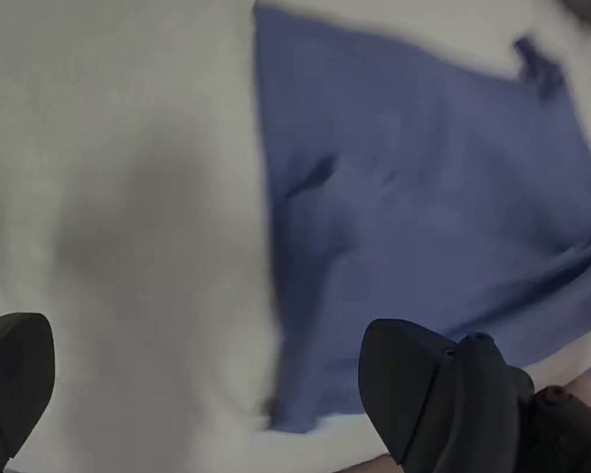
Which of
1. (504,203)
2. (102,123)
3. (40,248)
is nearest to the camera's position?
(40,248)

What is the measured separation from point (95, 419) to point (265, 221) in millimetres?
167

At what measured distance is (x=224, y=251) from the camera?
0.673 ft

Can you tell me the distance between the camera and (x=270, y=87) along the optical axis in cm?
24.9

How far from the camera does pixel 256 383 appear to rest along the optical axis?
0.636ft

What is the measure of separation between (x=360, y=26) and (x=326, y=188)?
0.682ft

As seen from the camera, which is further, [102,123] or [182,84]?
[182,84]

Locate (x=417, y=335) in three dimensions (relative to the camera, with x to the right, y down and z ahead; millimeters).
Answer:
(34, 28, 88)

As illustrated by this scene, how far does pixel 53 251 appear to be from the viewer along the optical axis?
0.167 meters

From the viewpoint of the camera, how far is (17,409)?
0.056 metres

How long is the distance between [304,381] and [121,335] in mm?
115

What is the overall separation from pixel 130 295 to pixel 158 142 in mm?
105

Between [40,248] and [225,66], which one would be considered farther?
[225,66]

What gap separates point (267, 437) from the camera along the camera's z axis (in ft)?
0.621

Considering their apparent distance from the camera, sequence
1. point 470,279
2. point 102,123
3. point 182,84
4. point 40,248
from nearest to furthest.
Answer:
point 40,248, point 102,123, point 182,84, point 470,279

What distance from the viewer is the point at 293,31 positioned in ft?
0.909

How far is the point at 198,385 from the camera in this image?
182mm

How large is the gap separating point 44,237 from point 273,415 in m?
0.183

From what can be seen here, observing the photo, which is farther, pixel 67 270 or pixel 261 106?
pixel 261 106

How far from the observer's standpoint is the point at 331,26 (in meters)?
0.297

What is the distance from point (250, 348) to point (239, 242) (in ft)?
0.218

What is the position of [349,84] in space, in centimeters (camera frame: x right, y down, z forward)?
(5.4, -13.2, 27.8)

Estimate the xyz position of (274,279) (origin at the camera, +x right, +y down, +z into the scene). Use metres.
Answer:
(-0.013, 0.027, 0.214)
